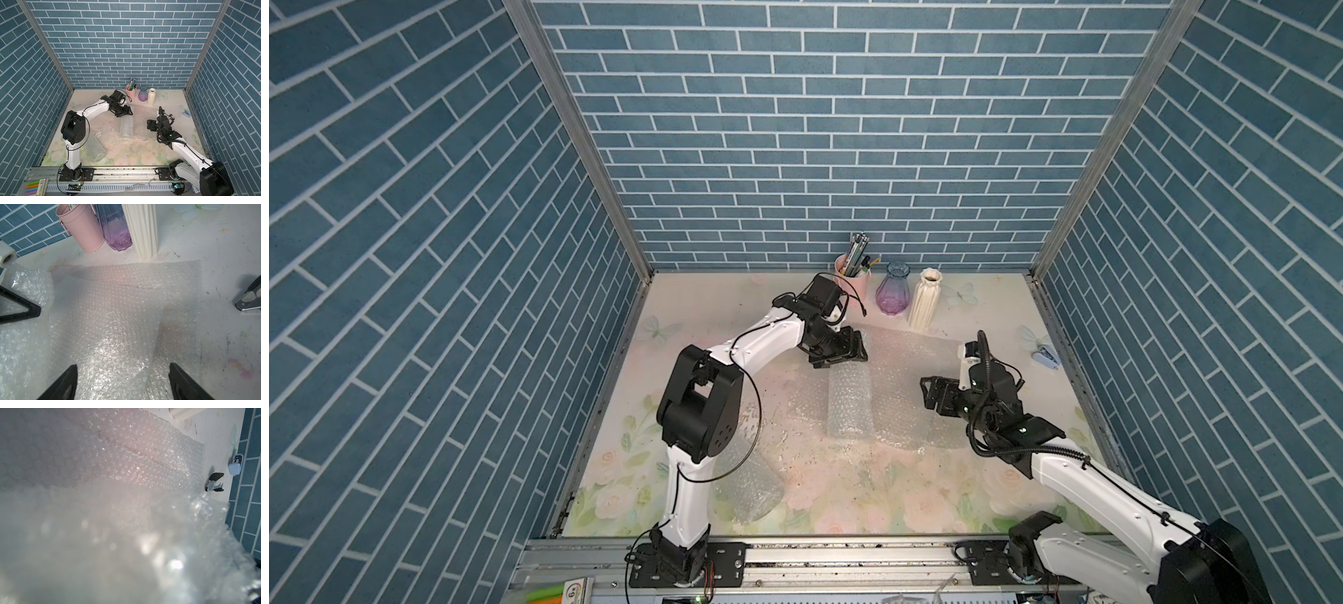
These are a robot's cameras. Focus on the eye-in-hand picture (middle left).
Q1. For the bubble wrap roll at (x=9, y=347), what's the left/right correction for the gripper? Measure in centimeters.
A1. It's 15.2 centimetres left.

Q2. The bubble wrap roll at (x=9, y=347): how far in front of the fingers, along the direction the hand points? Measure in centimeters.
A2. Estimated 4.6 centimetres.

